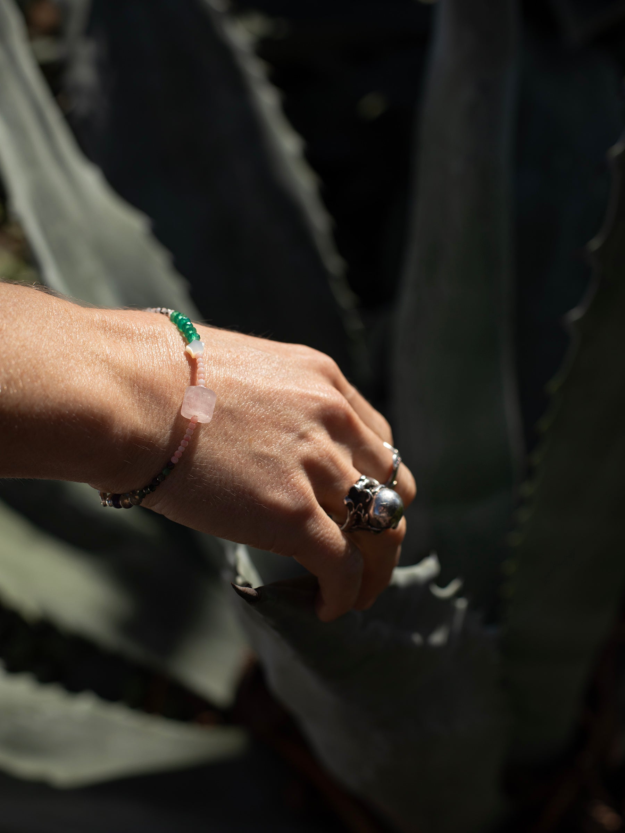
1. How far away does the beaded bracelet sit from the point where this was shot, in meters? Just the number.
0.288
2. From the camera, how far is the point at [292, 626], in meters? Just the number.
0.301
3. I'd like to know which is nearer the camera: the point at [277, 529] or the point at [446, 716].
point at [277, 529]
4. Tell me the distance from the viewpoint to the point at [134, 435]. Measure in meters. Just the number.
0.286
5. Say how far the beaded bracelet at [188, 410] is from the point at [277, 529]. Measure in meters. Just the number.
0.052
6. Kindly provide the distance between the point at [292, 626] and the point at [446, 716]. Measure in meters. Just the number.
0.132
